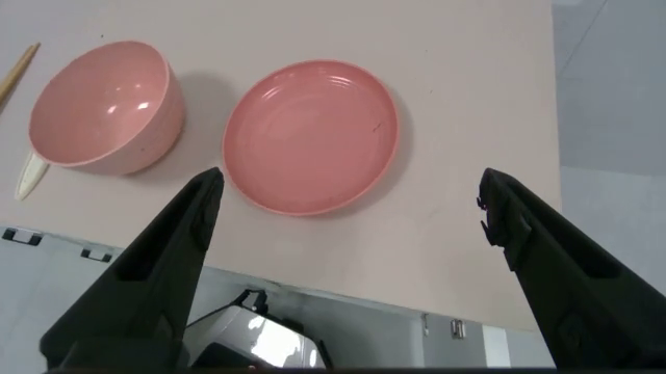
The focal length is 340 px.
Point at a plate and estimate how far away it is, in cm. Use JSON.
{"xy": [310, 138], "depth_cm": 33.4}
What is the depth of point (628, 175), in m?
0.990
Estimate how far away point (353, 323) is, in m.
0.976
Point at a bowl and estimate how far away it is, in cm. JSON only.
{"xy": [107, 117], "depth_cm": 37.3}
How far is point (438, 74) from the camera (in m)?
0.334
